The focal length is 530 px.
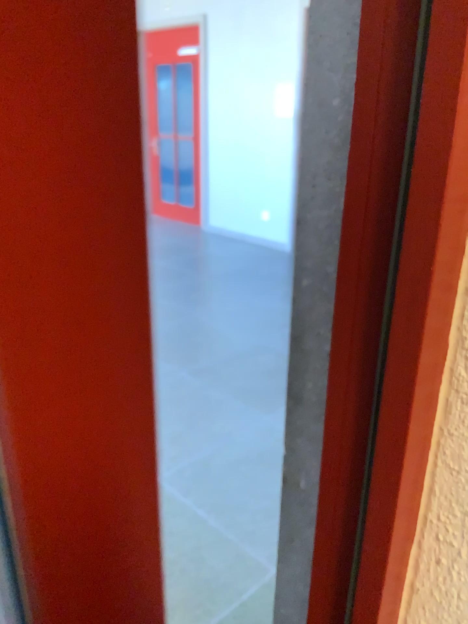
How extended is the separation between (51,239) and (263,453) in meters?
2.31

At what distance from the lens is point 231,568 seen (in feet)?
6.06

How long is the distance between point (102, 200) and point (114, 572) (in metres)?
0.28

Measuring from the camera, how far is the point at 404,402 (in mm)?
262

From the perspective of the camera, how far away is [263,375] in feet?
10.5

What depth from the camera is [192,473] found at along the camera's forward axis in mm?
2314

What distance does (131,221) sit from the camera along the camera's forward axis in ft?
1.06

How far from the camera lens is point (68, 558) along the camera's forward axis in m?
0.36

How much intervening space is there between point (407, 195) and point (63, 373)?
0.22m

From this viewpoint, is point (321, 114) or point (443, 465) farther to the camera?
point (321, 114)

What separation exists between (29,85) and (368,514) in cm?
28

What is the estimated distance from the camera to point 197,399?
291 cm

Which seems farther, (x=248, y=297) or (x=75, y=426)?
(x=248, y=297)

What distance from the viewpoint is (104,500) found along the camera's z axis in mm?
376

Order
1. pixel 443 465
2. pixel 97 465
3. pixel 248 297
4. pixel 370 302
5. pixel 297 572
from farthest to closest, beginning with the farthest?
pixel 248 297 → pixel 297 572 → pixel 97 465 → pixel 443 465 → pixel 370 302

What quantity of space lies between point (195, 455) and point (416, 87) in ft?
7.75

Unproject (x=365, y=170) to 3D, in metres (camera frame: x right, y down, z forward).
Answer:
(0.06, -0.06, 0.25)

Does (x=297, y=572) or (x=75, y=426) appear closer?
(x=75, y=426)

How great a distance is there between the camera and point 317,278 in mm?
428

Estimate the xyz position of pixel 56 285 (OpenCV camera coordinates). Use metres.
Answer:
(-0.10, -0.01, 0.30)

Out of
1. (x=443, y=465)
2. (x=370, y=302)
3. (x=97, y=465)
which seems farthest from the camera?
(x=97, y=465)

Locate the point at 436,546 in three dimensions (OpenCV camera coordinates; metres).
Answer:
(0.11, 0.14, 0.30)

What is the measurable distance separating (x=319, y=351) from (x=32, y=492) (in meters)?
0.24
